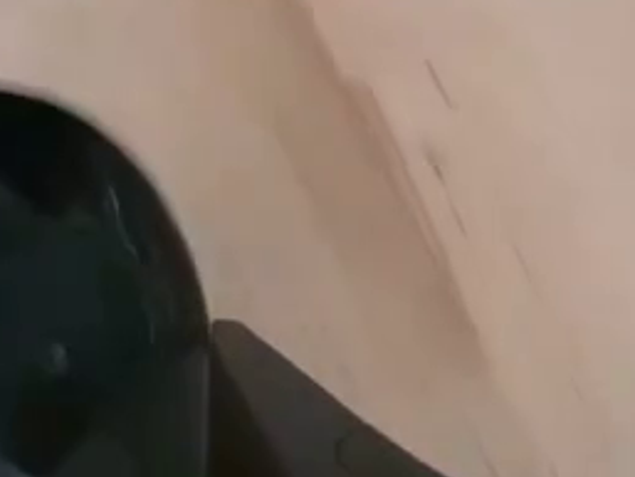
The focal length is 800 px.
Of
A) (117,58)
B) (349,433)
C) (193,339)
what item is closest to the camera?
(349,433)

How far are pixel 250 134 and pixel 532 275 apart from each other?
6.8 centimetres

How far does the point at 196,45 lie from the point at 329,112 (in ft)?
0.12

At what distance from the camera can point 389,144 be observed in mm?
192

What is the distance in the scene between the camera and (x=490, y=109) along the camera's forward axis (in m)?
0.20

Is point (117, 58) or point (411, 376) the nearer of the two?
point (411, 376)

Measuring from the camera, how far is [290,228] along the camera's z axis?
17.9cm

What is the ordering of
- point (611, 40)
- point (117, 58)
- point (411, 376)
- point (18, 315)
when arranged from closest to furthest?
point (18, 315), point (411, 376), point (117, 58), point (611, 40)

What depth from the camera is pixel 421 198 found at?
18.7cm

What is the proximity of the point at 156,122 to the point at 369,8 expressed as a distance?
6.3 centimetres

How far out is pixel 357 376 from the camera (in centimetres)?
16.7

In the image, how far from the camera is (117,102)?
0.610ft

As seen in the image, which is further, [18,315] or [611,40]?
[611,40]

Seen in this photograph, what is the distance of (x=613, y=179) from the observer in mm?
197

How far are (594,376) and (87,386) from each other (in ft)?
0.34

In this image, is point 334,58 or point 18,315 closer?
point 18,315

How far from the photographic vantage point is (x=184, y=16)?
200 millimetres

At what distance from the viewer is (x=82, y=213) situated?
13.7 centimetres

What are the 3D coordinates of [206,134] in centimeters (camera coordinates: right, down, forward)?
(-2.6, -2.4, 18.6)

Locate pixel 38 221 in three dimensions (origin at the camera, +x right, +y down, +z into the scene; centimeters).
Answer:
(-4.9, -0.3, 13.4)

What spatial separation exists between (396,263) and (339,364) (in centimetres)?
2.6

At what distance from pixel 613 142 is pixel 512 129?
0.074 ft

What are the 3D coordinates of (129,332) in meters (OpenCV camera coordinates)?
(-0.031, 0.016, 0.131)
